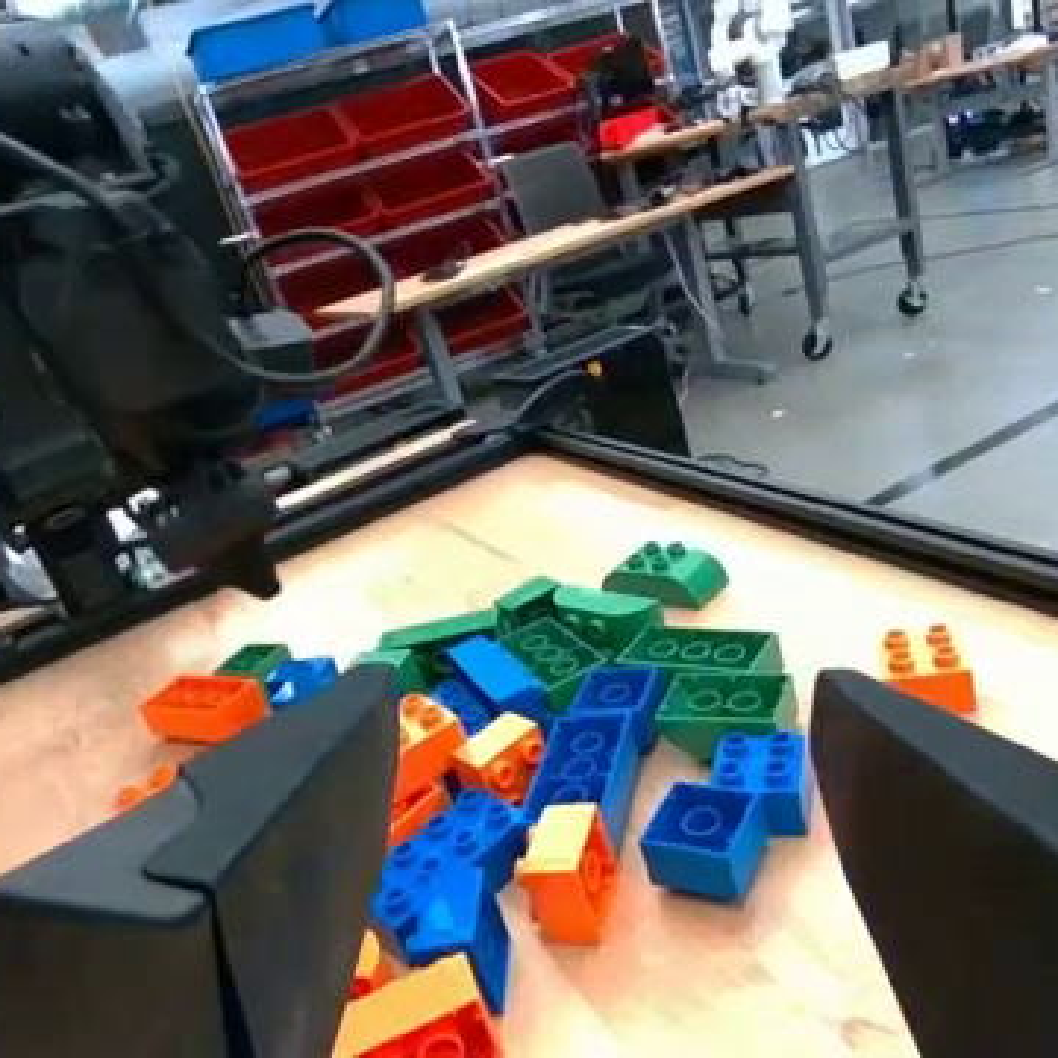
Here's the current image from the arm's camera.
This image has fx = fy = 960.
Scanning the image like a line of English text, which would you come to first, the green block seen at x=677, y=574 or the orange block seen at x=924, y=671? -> the green block
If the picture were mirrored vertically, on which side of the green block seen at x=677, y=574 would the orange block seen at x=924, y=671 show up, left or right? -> right
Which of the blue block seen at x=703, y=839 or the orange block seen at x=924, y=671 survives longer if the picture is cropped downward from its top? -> the blue block
